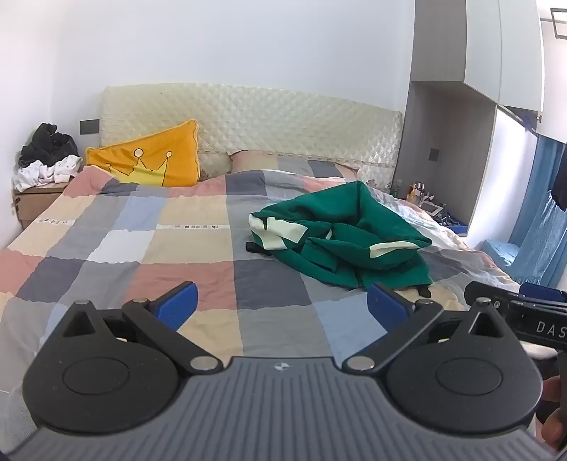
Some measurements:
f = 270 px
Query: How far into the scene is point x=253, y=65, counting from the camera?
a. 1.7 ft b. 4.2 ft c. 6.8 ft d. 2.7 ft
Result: b
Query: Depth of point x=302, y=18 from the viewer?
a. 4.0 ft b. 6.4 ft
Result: a
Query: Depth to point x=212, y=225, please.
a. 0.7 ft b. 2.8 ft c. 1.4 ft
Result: b
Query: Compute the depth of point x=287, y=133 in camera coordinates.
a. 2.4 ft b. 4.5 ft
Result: b
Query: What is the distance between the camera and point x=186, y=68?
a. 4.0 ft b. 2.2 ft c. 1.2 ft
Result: a
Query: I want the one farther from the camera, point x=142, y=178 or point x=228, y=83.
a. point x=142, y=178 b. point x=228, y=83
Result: b
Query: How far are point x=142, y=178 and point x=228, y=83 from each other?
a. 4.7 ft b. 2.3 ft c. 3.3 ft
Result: b
